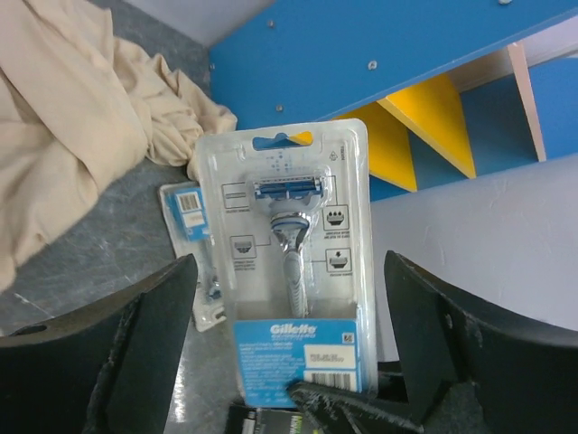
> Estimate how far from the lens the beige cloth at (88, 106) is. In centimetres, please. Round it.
approximately 35 cm
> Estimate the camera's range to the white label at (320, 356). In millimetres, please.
approximately 226 mm
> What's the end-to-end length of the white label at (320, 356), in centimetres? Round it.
approximately 3 cm
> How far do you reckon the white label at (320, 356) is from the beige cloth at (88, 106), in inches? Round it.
approximately 13 in
